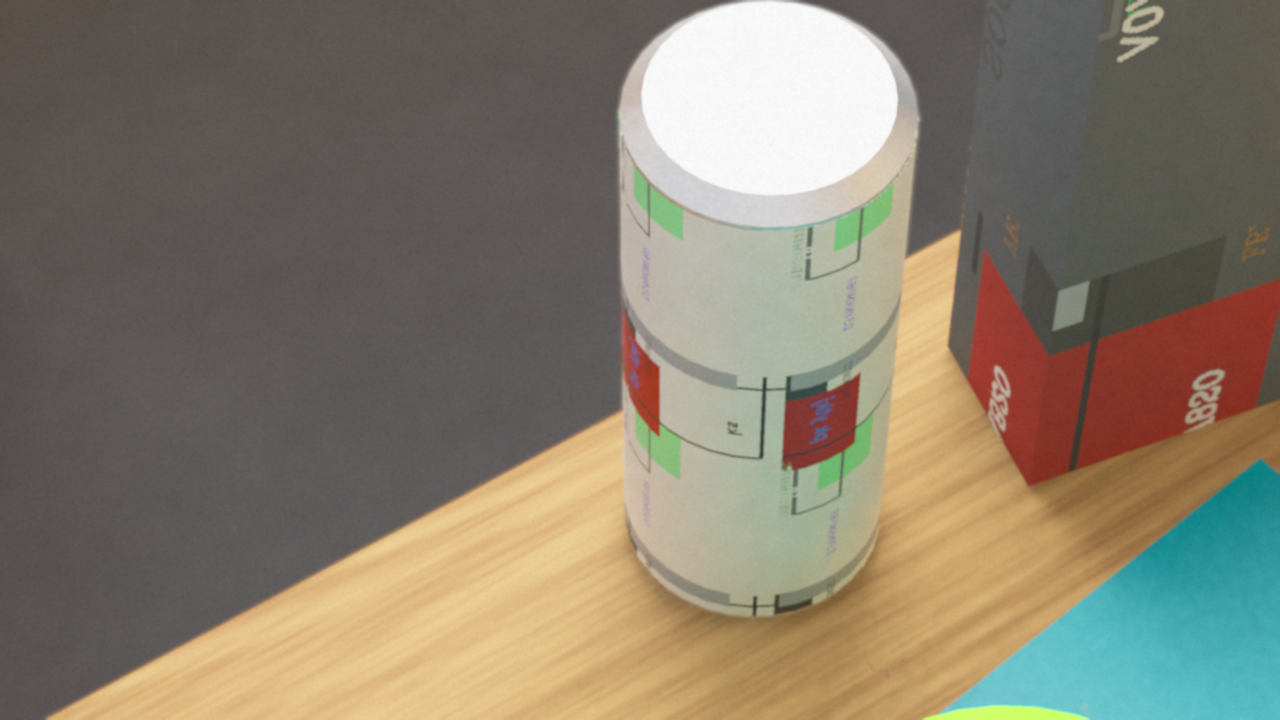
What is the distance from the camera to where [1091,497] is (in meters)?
0.705

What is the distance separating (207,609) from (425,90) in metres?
0.377

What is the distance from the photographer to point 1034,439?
2.271ft

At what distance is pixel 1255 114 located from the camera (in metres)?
0.631

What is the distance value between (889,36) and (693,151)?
4.740ft

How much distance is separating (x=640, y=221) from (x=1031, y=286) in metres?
0.102

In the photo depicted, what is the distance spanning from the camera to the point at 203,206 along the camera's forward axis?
6.360 ft

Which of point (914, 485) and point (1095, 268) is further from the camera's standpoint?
point (914, 485)

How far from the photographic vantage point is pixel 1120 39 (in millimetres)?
596

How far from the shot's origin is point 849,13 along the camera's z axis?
2027 millimetres

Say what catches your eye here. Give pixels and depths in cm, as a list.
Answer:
- can (761, 301): 59.8 cm

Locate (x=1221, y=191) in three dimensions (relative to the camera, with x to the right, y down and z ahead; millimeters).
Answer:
(112, -32, 647)

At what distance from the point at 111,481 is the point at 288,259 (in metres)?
0.176

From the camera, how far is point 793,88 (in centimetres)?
59.5

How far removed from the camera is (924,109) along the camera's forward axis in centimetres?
198.1

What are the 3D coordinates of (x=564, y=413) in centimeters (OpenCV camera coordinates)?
(-4.2, 2.9, 184.9)

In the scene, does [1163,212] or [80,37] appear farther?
[80,37]

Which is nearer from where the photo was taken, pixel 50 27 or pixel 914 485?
pixel 914 485
